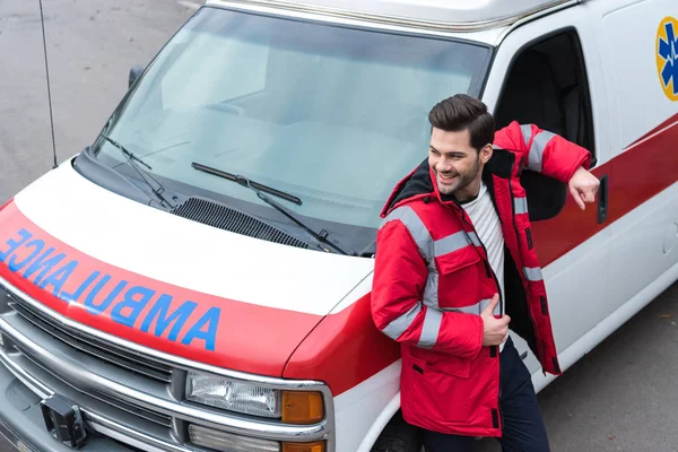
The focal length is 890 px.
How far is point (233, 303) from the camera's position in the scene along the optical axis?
304 cm

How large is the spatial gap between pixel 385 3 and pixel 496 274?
1.31 metres

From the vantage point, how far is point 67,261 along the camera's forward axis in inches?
133

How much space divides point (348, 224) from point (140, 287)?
80 centimetres

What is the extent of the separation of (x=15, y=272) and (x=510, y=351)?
6.33 ft

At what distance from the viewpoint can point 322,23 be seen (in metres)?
3.93

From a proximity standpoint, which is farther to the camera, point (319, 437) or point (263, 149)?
point (263, 149)

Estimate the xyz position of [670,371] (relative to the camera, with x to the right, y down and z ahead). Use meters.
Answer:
(1.90, 0.83, 5.12)

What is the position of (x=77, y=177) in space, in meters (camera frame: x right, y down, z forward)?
(-1.16, -0.21, 3.95)

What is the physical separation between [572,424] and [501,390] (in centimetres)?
159

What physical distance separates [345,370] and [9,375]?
1.63m

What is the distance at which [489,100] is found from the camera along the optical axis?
3.54m

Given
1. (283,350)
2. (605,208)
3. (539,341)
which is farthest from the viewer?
(605,208)

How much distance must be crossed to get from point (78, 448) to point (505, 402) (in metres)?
1.60

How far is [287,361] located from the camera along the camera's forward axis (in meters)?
2.86

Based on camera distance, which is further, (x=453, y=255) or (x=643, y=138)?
(x=643, y=138)

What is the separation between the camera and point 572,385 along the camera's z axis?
16.4 feet

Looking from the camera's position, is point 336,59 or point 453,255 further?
point 336,59

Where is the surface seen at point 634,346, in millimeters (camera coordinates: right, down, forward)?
(1782, 726, 5387)

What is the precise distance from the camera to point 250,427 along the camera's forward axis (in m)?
2.92

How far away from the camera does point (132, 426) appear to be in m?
3.22

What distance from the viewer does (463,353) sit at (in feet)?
9.64

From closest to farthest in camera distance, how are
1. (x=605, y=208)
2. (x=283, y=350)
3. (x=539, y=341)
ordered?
(x=283, y=350), (x=539, y=341), (x=605, y=208)
